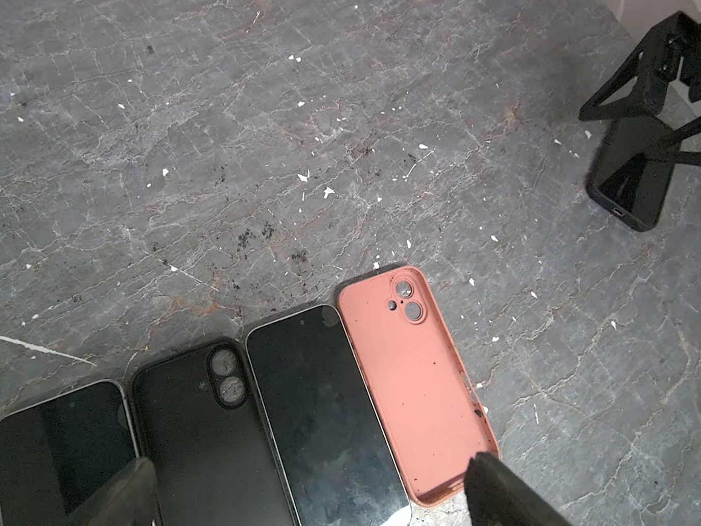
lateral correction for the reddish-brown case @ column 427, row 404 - right
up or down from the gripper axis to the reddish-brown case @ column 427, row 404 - down
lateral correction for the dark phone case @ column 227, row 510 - left
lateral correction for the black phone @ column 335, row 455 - right
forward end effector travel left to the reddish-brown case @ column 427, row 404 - 127 millimetres
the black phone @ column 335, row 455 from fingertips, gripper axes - right 16 millimetres, down 110 millimetres, forward 96 millimetres
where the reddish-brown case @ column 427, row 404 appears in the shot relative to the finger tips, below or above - above
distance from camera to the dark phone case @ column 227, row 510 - 210 millimetres
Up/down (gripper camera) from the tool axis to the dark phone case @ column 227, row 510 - down
